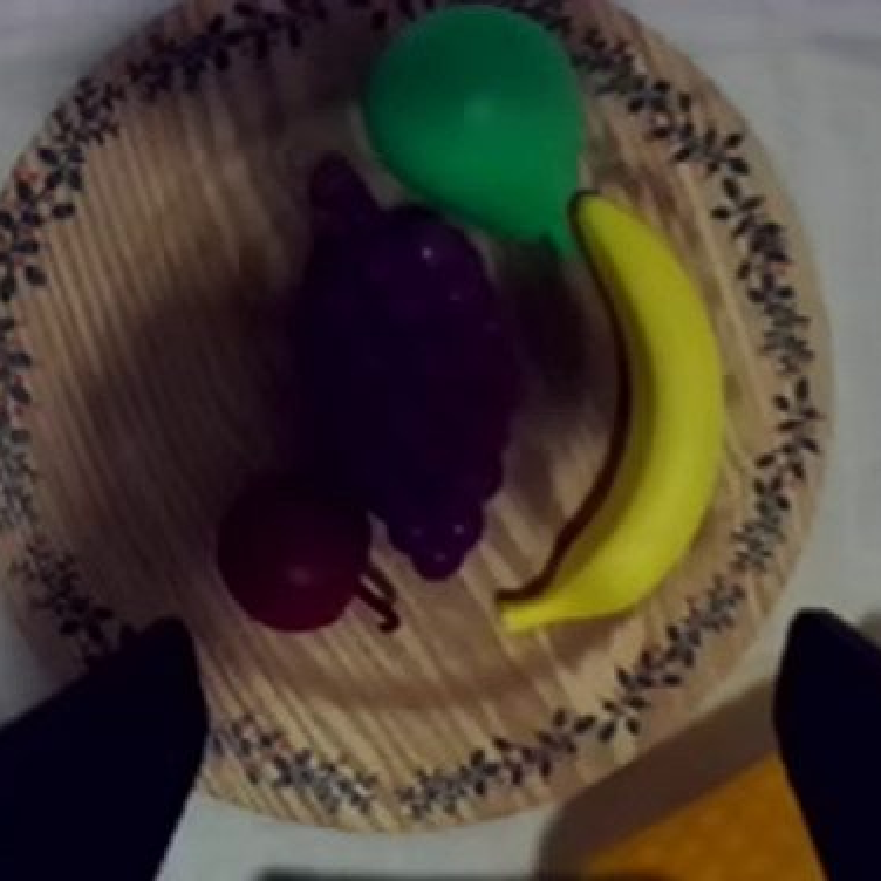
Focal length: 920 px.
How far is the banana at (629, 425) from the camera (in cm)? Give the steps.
Real span ≈ 12.7 cm
Opposite edges: (592, 617), (665, 242)
Span in pixels = √((665 - 592)² + (617 - 242)²) = 382 px
Depth = focal length · real span / span in pixels = 920 · 12.7 / 382 = 30.6 cm
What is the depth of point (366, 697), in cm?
30.1
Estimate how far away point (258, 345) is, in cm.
28.1
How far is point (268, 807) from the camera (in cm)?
28.9
